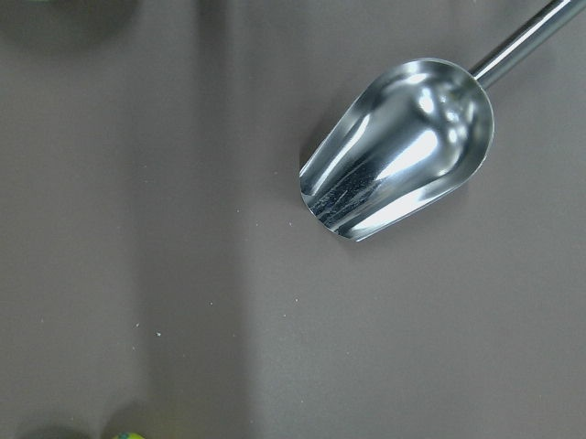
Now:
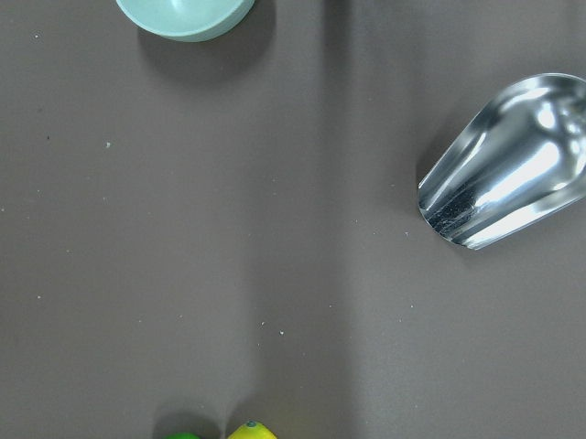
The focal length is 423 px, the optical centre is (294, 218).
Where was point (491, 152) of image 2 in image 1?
[374, 136]
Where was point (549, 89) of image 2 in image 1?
[429, 74]
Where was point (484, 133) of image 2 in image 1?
[368, 116]
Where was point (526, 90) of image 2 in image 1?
[408, 74]
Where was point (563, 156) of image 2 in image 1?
[442, 145]
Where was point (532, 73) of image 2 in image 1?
[414, 57]
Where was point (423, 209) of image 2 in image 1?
[307, 197]
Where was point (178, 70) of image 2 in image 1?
[26, 35]
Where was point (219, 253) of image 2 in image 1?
[84, 249]
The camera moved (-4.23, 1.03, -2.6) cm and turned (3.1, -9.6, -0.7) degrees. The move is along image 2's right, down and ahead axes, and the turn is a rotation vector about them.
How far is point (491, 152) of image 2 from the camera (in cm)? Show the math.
Match in image 1: (374, 136)
Lens distortion: small
Without the rotation = (374, 136) rotated by (-3.1, 9.6, 0.7) degrees = (450, 158)
Shift in x = 450 - 491 = -41 px
Pixels from centre = 450 - 294 = 156 px
Depth = (focal length * move right - pixels from centre * move ahead) / shift = (423 * (-4.23) - 156 * (-2.6)) / (-41) = (-1789.29 - (-405.6)) / (-41) = -1383.69 / (-41) = 33.7 cm
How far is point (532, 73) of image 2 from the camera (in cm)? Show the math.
Match in image 1: (414, 57)
Lens distortion: small
Without the rotation = (414, 57) rotated by (-3.1, 9.6, 0.7) degrees = (494, 75)
Shift in x = 494 - 532 = -38 px
Pixels from centre = 494 - 294 = 200 px
Depth = (focal length * move right - pixels from centre * move ahead) / shift = (423 * (-4.23) - 200 * (-2.6)) / (-38) = (-1789.29 - (-520)) / (-38) = -1269.29 / (-38) = 33.4 cm
